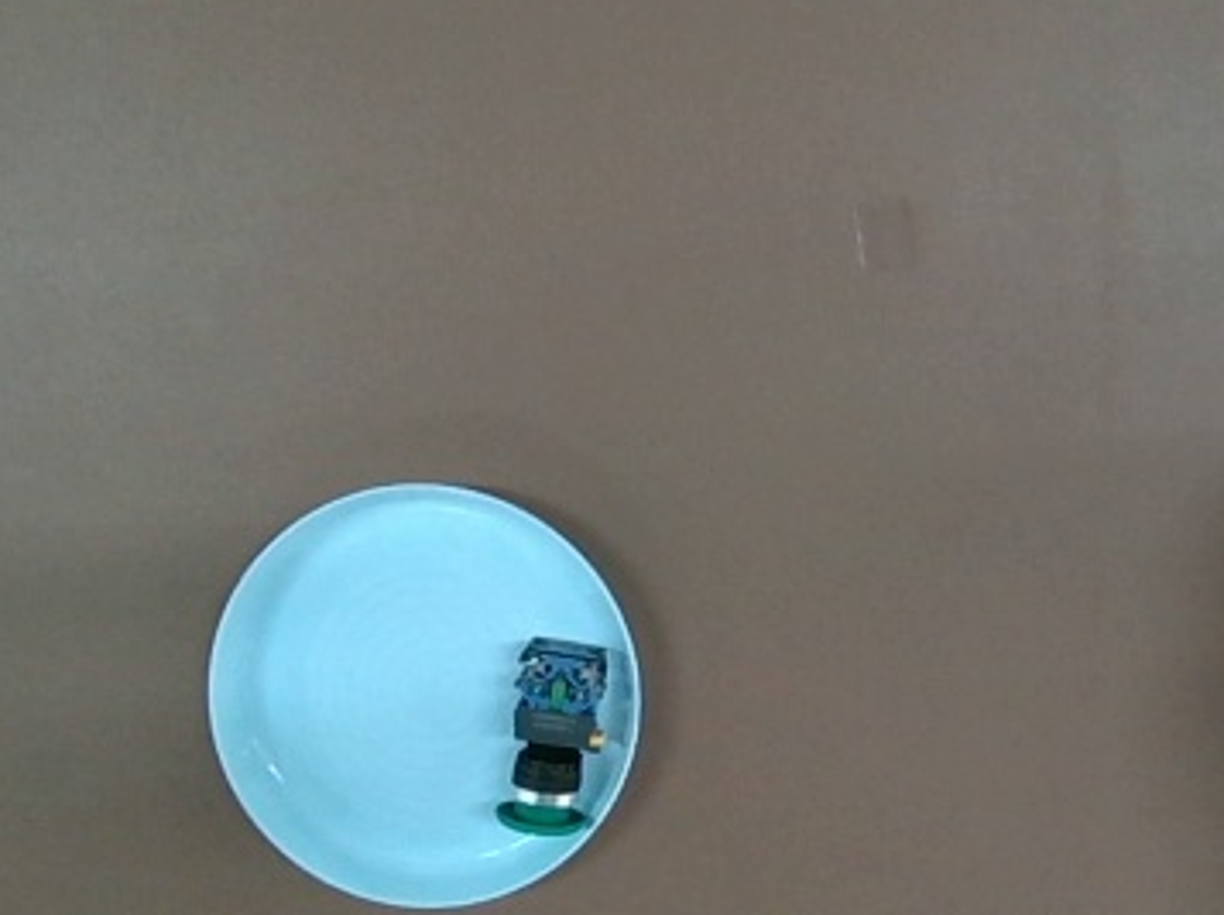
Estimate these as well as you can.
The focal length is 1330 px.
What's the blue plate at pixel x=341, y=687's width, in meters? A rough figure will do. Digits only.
0.18
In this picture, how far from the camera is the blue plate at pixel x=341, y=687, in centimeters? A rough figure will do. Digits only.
58
